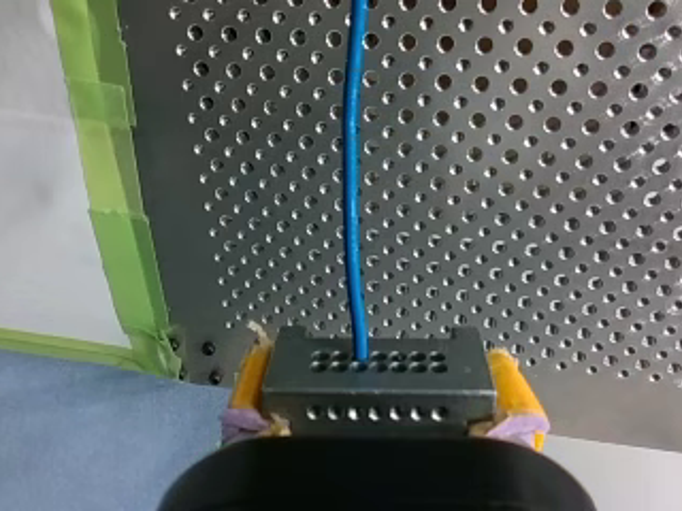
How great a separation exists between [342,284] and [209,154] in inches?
4.81

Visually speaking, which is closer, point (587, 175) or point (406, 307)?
point (587, 175)

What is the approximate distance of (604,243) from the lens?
0.377m

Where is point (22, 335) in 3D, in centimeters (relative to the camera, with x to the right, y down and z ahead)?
(-27.0, 6.8, 55.9)

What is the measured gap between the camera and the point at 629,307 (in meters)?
0.396

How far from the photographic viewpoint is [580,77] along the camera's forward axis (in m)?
0.331

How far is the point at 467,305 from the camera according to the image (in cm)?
42.3

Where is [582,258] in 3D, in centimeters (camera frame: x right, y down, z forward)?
(14.7, 0.2, 38.5)

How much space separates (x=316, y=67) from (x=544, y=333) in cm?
22.4

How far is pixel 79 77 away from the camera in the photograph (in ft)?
1.321

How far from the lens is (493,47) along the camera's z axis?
334 mm

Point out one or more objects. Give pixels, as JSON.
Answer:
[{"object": "cable", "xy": [354, 192]}, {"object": "connector", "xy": [376, 394]}]

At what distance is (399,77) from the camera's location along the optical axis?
354mm

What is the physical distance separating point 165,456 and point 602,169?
0.484 meters

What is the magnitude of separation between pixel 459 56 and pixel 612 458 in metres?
0.324

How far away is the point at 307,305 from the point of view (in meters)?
0.456

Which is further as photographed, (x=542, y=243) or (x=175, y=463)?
(x=175, y=463)

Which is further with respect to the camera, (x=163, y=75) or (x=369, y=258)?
(x=369, y=258)
